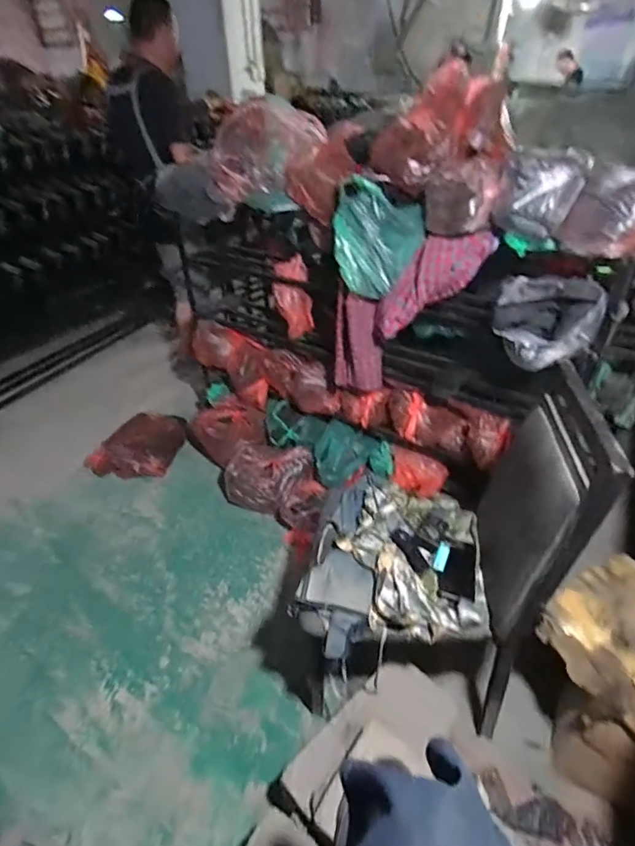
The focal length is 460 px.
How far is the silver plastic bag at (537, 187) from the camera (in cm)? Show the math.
Endpoints: (562, 149), (533, 238)
Actual span: about 20.7 cm
Span in the image = sqrt((562 - 533)^2 + (238 - 149)^2) = 94 px
Distance from the camera = focal length * actual span / span in the image = 460 * 20.7 / 94 = 101.3 cm
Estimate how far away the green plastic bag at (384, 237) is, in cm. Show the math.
Endpoints: (368, 177), (368, 300)
Actual span: about 32.8 cm
Span in the image = 300 - 177 = 123 px
Distance from the camera = focal length * actual span / span in the image = 460 * 32.8 / 123 = 122.7 cm
